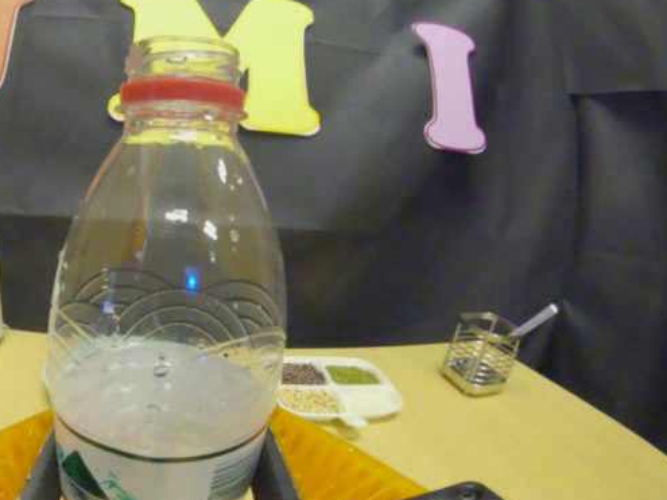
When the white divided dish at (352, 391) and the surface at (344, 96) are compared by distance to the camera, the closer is the white divided dish at (352, 391).
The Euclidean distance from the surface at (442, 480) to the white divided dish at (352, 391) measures 17.7 cm.
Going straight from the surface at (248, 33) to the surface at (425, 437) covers 71.9 cm.
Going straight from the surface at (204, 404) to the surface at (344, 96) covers 73.8 cm.
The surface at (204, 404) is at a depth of 8.6 cm.
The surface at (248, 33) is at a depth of 65.8 cm.
